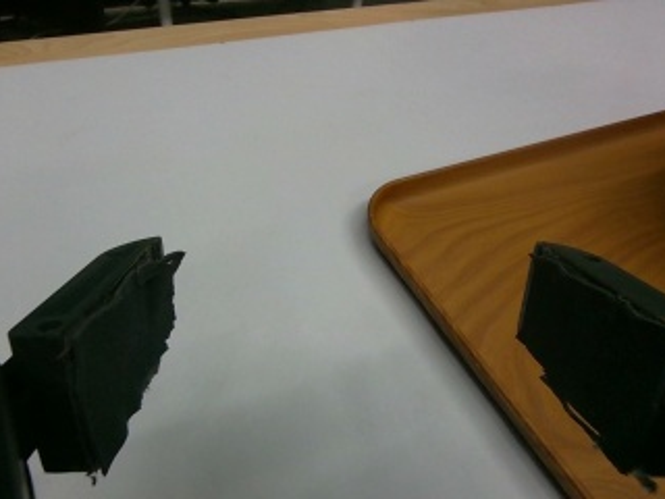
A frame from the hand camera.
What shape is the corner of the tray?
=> Rounded
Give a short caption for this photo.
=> Gripper over a table with a tray
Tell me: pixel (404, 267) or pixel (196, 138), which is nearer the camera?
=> I'd say pixel (404, 267).
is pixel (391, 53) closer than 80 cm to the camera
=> Yes.
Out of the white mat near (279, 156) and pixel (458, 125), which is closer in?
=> I'd say the white mat near (279, 156).
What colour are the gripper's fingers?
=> Black
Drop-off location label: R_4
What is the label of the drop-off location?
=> R_4
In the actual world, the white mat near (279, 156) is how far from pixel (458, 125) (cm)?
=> Roughly 13.7 cm in a straight line.
